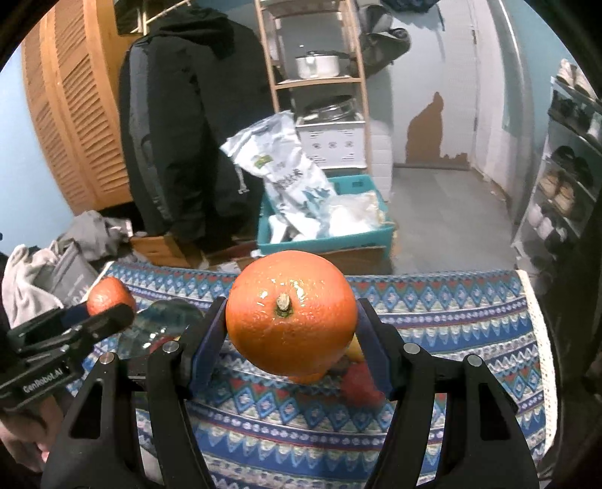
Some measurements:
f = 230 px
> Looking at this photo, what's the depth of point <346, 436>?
about 9.2 inches
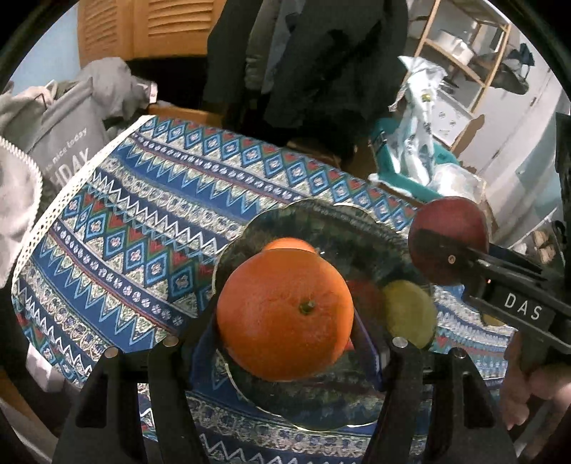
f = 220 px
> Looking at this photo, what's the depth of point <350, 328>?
about 3.4 inches
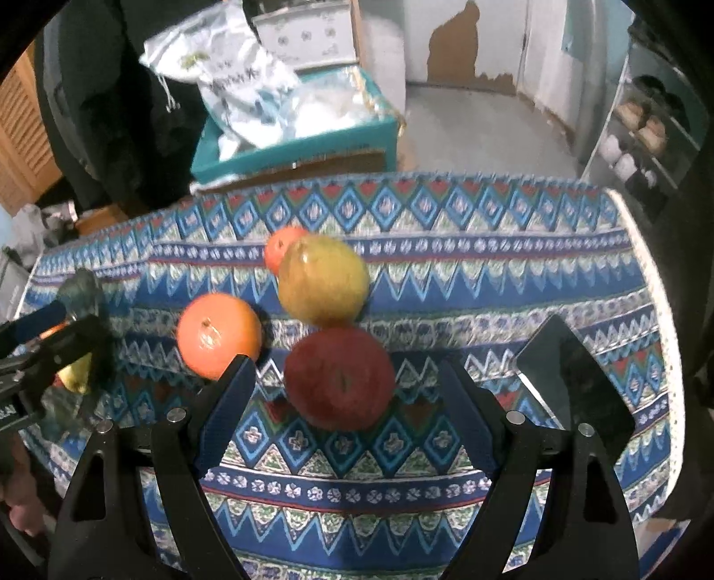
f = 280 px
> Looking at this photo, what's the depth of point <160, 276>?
about 9.4 inches
